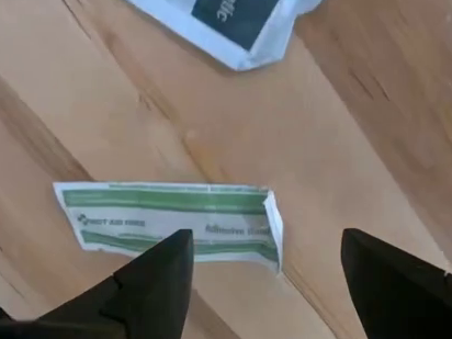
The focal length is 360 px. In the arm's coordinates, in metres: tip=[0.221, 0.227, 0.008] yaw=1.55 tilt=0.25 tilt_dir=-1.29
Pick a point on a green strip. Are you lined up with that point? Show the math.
Green strip: at (131, 245)
Spot straight below the gripper: (280, 216)
Gap right in the image ≈ -0.058 m
Gap up in the image ≈ -0.019 m
Image right, in the arm's axes = (cos(yaw), sin(yaw)) = (cos(1.55), sin(1.55)) = (0.021, 1.000)
Image up, in the arm's axes = (-sin(yaw), cos(yaw)) = (-1.000, 0.021)
Move = gap right · image right + gap up · image up = -0.058 · (0.021, 1.000) + (-0.019) · (-1.000, 0.021) = (0.018, -0.058) m
Target = tip + move = (0.221, 0.227) + (0.018, -0.058) = (0.239, 0.169) m
Distance to move = √(0.018² + (-0.058)²) = 0.061 m
Lined up (within 0.02 m)? 0.061 ≥ 0.02, so no
